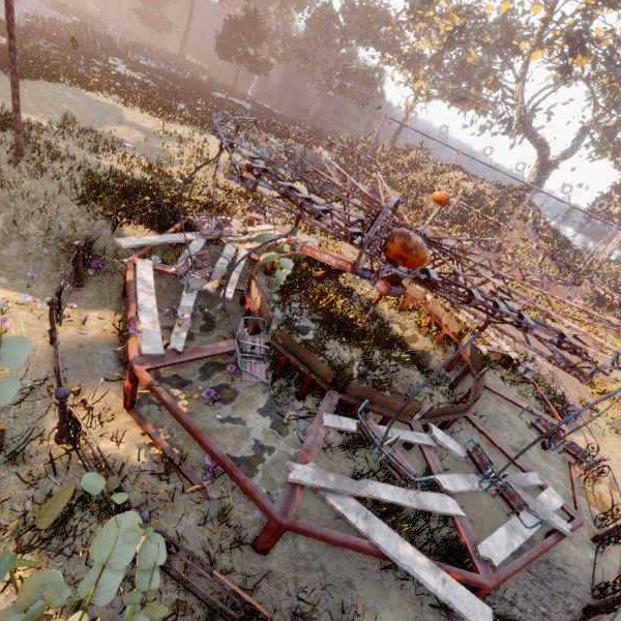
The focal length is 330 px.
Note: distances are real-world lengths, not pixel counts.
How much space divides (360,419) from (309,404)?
231 cm

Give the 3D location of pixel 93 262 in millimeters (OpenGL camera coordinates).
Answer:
(-5099, 1126, -7766)

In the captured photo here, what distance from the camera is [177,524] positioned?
178 inches

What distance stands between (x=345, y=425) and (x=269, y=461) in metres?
1.44

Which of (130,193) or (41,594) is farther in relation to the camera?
(130,193)

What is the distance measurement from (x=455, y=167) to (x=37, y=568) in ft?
154

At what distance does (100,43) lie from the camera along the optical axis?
31163 millimetres

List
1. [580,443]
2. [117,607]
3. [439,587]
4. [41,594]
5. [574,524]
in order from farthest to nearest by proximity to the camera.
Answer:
[580,443], [574,524], [439,587], [117,607], [41,594]

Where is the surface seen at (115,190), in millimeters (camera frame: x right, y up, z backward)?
(-5848, 3577, -9919)

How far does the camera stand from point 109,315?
7440 millimetres

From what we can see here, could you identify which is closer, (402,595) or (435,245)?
(402,595)

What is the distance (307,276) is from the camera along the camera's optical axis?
11500 millimetres

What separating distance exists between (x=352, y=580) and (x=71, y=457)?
4.48m

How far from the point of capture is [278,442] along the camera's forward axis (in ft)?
19.8

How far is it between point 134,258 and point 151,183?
5.63 m

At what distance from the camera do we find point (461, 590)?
4.31 metres

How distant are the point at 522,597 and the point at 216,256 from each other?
1014 centimetres

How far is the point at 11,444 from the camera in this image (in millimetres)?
4586

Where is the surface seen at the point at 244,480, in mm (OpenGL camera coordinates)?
(-880, -2284, -4416)

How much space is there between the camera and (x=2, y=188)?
8.01 m

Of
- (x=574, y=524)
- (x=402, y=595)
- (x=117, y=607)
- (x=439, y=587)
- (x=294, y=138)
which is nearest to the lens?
(x=117, y=607)

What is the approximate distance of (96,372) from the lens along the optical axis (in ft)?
20.3

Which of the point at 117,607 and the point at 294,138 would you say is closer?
the point at 117,607
